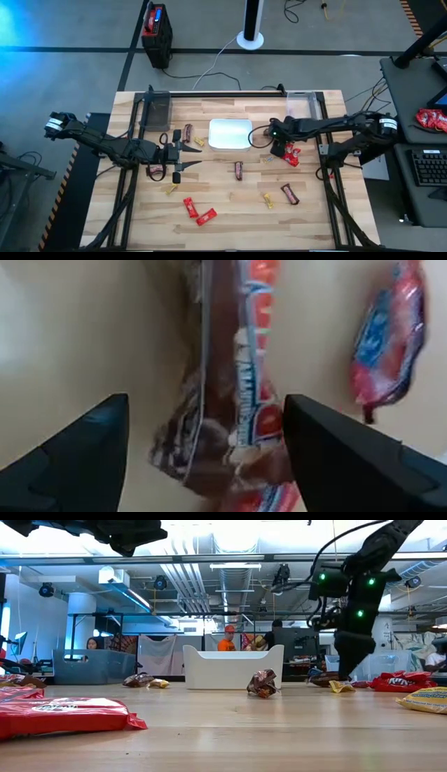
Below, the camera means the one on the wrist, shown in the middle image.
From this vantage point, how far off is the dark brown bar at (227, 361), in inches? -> 3.9 in
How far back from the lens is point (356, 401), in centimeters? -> 13.3 cm
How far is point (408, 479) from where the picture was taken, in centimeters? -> 6.9 cm
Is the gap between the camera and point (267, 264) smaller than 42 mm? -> no
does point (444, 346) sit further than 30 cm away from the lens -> no
